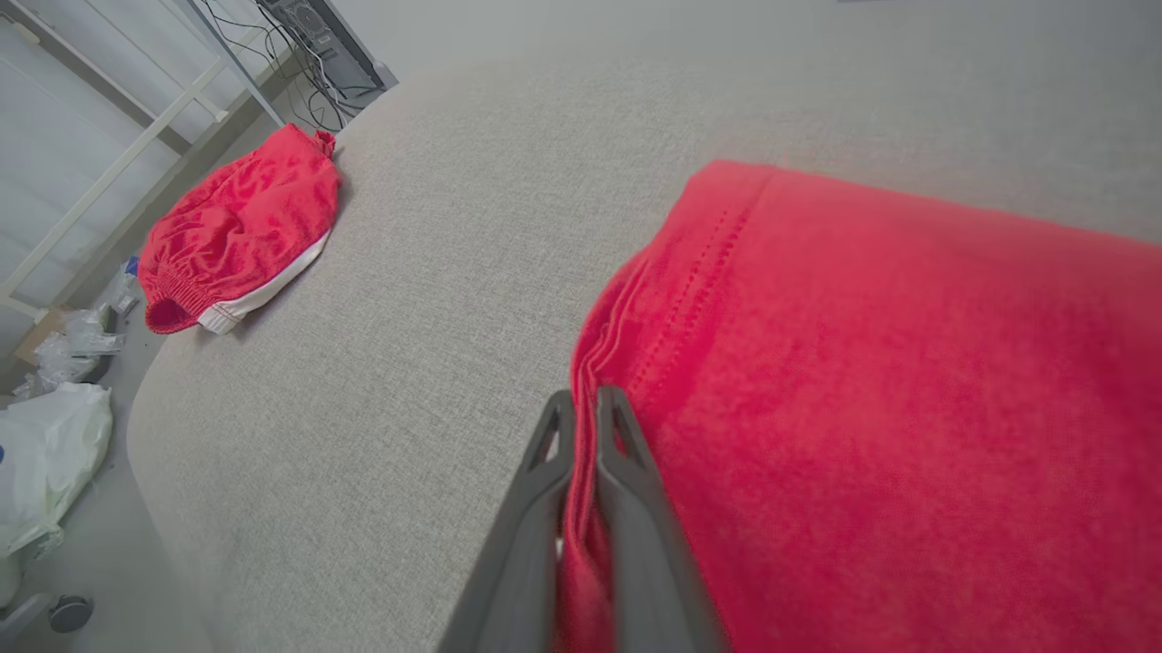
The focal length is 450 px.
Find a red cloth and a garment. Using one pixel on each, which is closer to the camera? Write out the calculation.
Red cloth: at (877, 350), depth: about 11.9 cm
Garment: at (236, 241), depth: about 30.0 cm
Depths: 11.9 < 30.0
Closer: red cloth
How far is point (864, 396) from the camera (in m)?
0.118
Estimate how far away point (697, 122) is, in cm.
21.5
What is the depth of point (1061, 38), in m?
0.161
